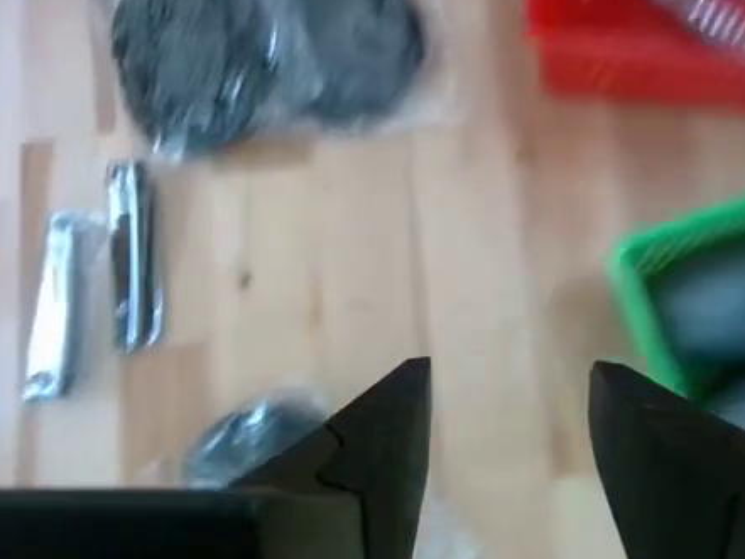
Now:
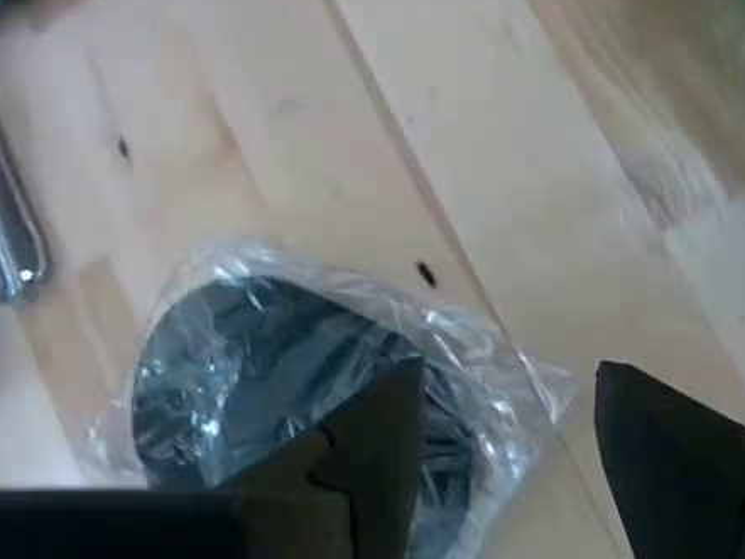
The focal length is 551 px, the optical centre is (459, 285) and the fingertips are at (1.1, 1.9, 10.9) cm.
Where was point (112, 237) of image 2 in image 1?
[213, 336]
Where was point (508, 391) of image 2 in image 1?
[439, 538]
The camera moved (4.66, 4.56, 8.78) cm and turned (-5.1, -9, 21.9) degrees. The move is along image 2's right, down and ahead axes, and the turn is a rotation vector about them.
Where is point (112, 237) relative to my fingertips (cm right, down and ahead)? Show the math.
Match in image 1: (213, 336)
Lens distortion: small
Without the rotation = (213, 336) rotated by (5.1, 9, -21.9) degrees = (336, 353)
Disparity in x = 336 - 112 = 224 px
Pixels from centre = 336 - 459 = -123 px
Depth = (focal length * move right - pixels from centre * move ahead) / disparity = (551 * 4.66 - (-123) * 8.78) / 224 = (2567.66 - (-1079.94)) / 224 = 3647.6 / 224 = 16.3 cm
Right of the camera = (x - centre x) * depth / focal length = (112 - 459) * 16.3 / 551 = -10.3 cm
Down from the camera = (y - centre y) * depth / focal length = (237 - 285) * 16.3 / 551 = -1.4 cm
Offset = (right, down, depth) - fingertips = (-10.3, -1.4, 16.3) - (1.1, 1.9, 10.9) = (-11.4, -3.3, 5.4) cm
Would the fingertips close on that exact spot? no
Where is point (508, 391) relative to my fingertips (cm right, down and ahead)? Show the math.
Match in image 1: (439, 538)
Lens distortion: small
Without the rotation = (439, 538) rotated by (5.1, 9, -21.9) degrees = (609, 459)
Disparity in x = 609 - 508 = 101 px
Pixels from centre = 609 - 459 = 150 px
Depth = (focal length * move right - pixels from centre * move ahead) / disparity = (551 * 4.66 - 150 * 8.78) / 101 = (2567.66 - 1317) / 101 = 1250.66 / 101 = 12.4 cm
Right of the camera = (x - centre x) * depth / focal length = (508 - 459) * 12.4 / 551 = 1.1 cm
Down from the camera = (y - centre y) * depth / focal length = (391 - 285) * 12.4 / 551 = 2.4 cm
Offset = (right, down, depth) - fingertips = (1.1, 2.4, 12.4) - (1.1, 1.9, 10.9) = (0.0, 0.5, 1.5) cm
Would the fingertips close on that exact spot? maybe
